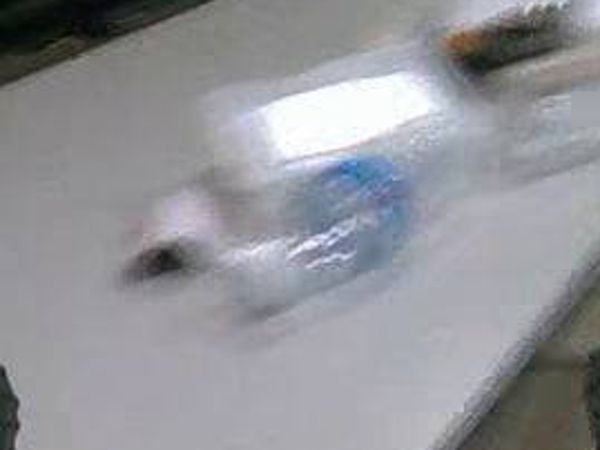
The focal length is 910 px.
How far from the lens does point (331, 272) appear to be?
0.432 meters

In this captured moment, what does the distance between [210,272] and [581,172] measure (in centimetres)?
21.0

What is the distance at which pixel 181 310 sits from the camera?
43.7cm

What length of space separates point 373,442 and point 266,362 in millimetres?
73

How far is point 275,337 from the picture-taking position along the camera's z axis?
0.404m

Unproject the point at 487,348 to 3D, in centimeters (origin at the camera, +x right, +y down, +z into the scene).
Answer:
(7.6, 5.1, 37.5)

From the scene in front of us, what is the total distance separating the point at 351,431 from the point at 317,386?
0.108 ft

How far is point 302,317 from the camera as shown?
0.416 m

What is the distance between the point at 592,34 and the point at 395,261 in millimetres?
229

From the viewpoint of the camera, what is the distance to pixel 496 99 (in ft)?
1.799

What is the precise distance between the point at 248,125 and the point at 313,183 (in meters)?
0.088

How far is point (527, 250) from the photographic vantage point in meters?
0.445

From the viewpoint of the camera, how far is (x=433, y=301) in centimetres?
41.4

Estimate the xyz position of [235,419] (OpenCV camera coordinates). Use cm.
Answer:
(-2.5, 7.7, 35.1)

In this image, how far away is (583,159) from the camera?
0.522 meters

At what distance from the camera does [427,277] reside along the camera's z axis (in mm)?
433

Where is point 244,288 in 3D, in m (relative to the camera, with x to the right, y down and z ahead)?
(-0.026, 0.030, 0.423)
